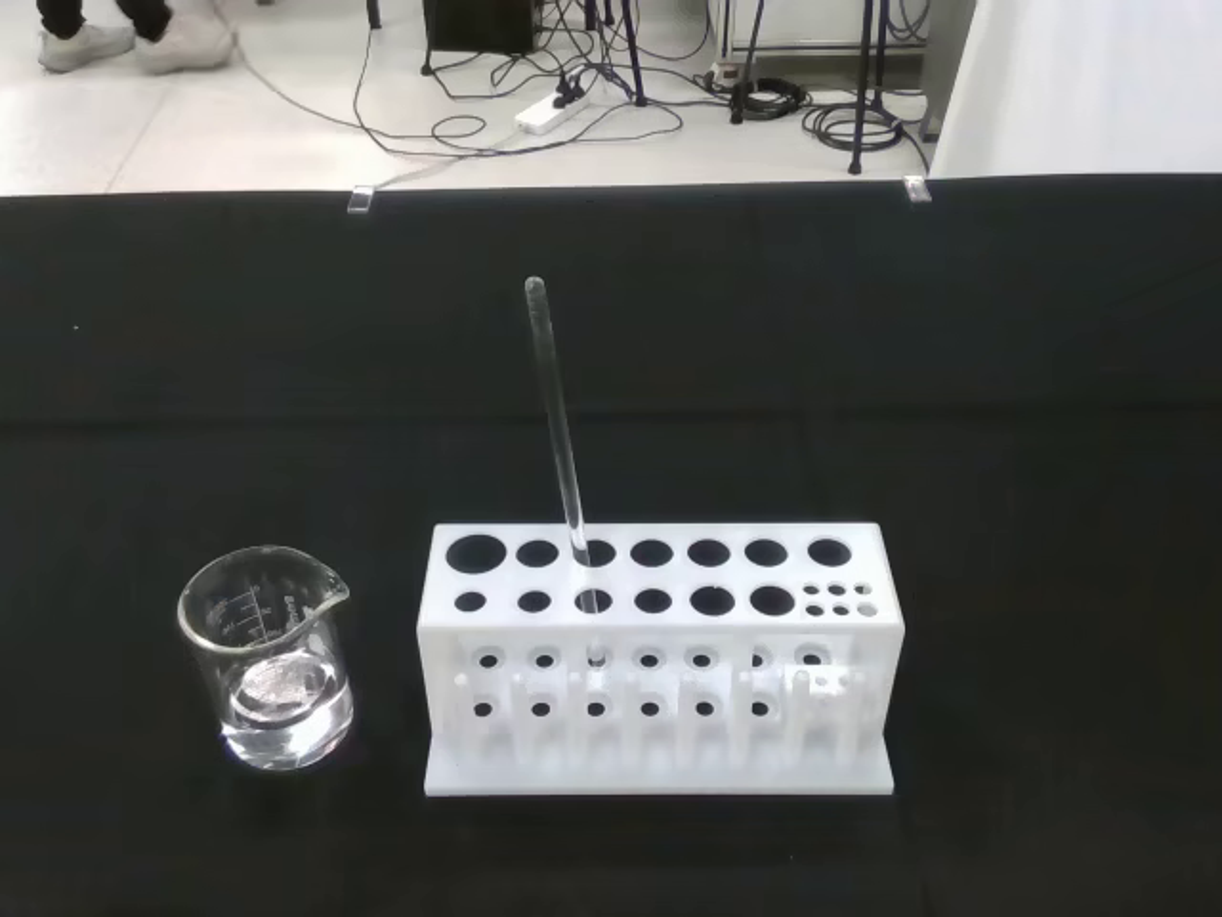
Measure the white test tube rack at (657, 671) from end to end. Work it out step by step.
Actual span ≈ 22.4 cm
Endpoints: (422, 659), (896, 659)
Span in the image = 896 - 422 = 474 px
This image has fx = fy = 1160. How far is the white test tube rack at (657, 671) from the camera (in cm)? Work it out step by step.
Depth = focal length × actual span / span in the image = 1160 × 22.4 / 474 = 54.8 cm
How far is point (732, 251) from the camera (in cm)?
97.2
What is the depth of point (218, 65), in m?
3.066
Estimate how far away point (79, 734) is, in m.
0.606
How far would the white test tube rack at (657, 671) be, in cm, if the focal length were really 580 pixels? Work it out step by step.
Depth = focal length × actual span / span in the image = 580 × 22.4 / 474 = 27.4 cm
